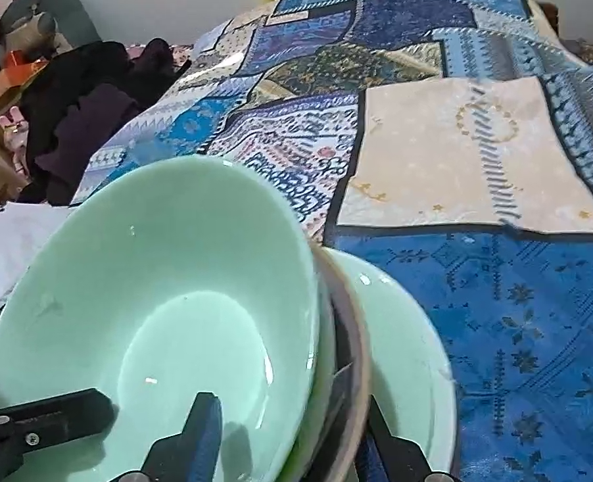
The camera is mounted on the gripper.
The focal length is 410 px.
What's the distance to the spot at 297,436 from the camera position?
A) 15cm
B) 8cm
B
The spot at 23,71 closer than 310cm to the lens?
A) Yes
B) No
A
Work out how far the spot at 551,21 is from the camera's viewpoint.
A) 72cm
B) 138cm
A
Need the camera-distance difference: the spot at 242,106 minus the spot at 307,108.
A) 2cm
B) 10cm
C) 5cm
B
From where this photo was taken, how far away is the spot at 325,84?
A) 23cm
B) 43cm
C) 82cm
B
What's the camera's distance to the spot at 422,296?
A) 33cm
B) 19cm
B
